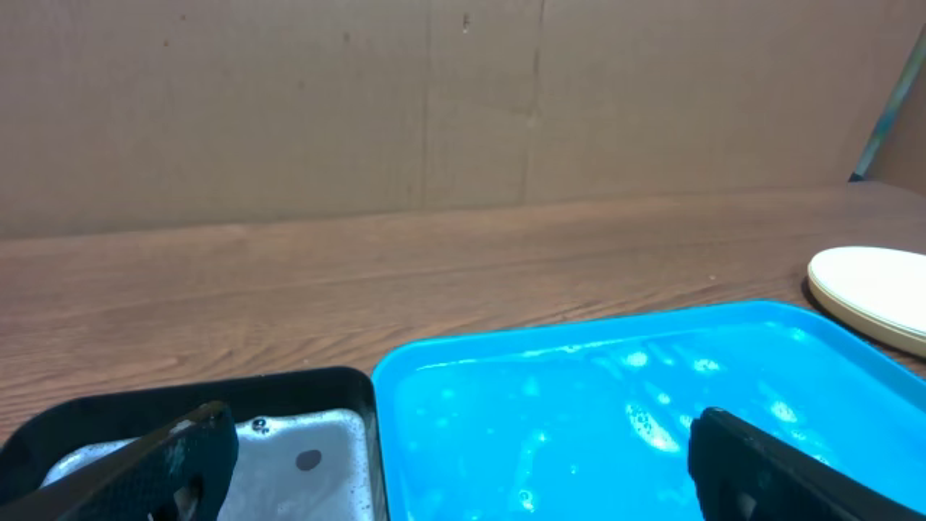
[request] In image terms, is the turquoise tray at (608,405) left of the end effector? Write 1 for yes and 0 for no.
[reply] 0
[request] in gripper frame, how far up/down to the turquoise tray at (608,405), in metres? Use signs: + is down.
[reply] 0.167
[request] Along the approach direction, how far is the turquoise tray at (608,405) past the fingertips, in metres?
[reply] 0.185
